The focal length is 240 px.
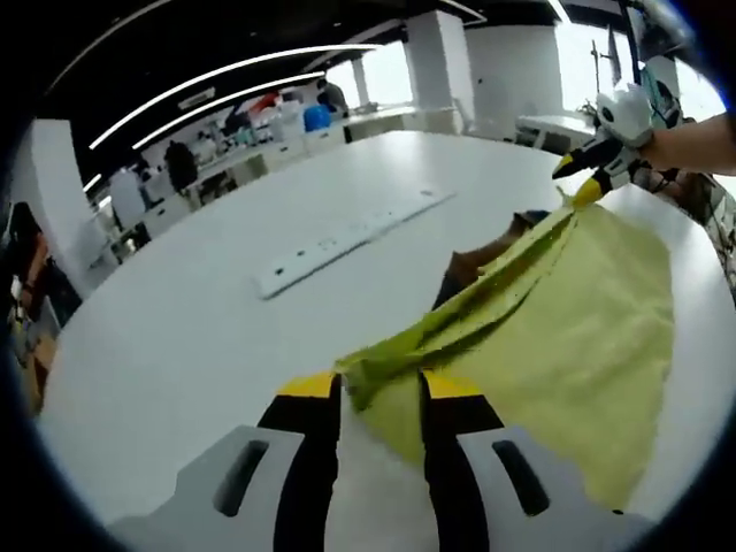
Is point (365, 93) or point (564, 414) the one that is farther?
point (365, 93)

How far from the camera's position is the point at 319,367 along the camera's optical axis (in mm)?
153

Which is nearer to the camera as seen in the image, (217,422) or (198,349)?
(217,422)

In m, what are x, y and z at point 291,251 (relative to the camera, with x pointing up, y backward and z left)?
(0.022, -0.274, 0.102)

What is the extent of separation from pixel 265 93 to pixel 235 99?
2.546ft

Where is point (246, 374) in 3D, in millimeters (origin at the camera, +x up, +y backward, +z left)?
(-79, -153, 99)

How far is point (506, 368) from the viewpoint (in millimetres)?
119

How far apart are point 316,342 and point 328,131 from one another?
2.235 m

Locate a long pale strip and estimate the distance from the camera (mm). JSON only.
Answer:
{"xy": [351, 236], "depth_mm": 277}

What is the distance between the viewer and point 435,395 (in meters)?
0.086

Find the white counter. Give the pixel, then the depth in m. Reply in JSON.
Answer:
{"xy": [207, 334], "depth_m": 0.189}

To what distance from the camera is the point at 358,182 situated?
0.430 metres

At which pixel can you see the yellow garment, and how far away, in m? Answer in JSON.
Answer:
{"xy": [575, 311], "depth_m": 0.135}

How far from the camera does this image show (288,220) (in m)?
0.353

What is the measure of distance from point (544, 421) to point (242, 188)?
81.4cm

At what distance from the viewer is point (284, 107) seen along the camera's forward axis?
178.4 cm

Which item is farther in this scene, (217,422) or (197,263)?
(197,263)

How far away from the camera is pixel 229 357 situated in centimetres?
16.6

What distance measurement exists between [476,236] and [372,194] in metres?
0.189

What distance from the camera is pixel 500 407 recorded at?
103 mm
